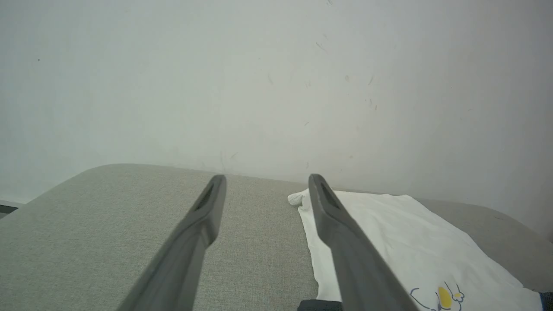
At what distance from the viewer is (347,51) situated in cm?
52.8

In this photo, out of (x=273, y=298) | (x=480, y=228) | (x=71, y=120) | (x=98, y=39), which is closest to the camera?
(x=273, y=298)

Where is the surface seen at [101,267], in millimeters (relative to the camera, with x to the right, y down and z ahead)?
(-208, 140, 242)

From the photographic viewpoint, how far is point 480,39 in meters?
0.511

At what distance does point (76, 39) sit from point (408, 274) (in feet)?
2.792

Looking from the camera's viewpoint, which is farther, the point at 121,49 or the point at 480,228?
the point at 121,49

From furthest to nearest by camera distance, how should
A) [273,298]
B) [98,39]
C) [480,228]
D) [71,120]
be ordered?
1. [71,120]
2. [98,39]
3. [480,228]
4. [273,298]

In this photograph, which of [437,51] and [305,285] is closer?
[305,285]

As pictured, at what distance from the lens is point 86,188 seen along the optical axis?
382 millimetres

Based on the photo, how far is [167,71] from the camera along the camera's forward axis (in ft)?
1.802

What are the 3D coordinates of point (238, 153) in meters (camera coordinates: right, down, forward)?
(-0.114, 0.012, 0.640)

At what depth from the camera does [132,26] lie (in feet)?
1.663

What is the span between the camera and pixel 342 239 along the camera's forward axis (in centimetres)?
6.7

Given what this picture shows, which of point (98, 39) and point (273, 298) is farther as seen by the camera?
point (98, 39)

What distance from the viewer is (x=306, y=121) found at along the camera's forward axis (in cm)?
60.0

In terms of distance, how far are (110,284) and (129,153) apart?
0.516 metres

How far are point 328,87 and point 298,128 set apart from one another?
5.36 inches

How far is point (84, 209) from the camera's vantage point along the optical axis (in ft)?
1.065

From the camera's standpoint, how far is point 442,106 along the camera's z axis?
580mm

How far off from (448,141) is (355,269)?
74.8 centimetres

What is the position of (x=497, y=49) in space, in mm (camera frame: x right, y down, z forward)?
(575, -260, 519)

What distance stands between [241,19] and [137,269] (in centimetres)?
52.7

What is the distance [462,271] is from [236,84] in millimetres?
569
